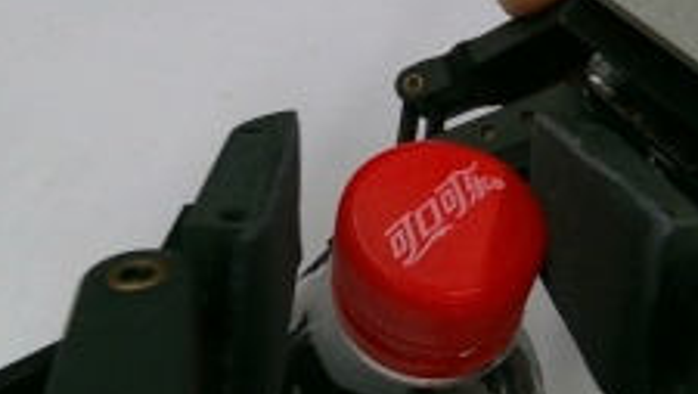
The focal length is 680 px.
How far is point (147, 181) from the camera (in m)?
0.318
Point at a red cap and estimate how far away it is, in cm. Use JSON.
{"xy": [438, 237], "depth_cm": 10.3}
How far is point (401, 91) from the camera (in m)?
0.178
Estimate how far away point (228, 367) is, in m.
0.079
